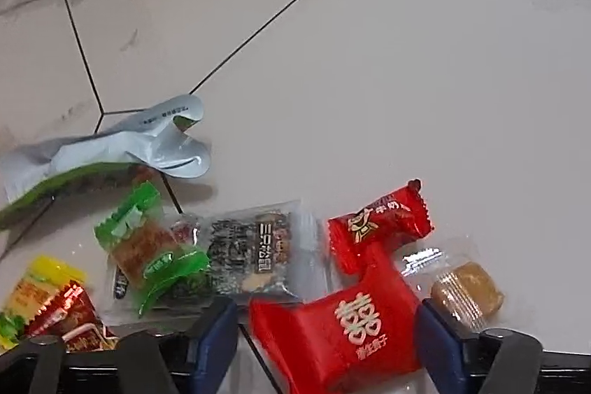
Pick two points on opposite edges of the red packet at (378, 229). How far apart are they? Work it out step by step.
Real span ≈ 3.9 cm
Edges: (332, 251), (426, 207)
Apparent span = √((426 − 332)² + (251 − 207)²) = 104 px
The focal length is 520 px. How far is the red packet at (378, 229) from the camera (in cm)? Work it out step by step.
Depth = focal length × real span / apparent span = 520 × 3.9 / 104 = 19.5 cm
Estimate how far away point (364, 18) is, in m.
0.32
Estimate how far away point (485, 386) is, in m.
0.08
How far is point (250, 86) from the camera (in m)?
0.28
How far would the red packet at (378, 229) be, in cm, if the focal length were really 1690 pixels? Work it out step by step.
Depth = focal length × real span / apparent span = 1690 × 3.9 / 104 = 63.4 cm
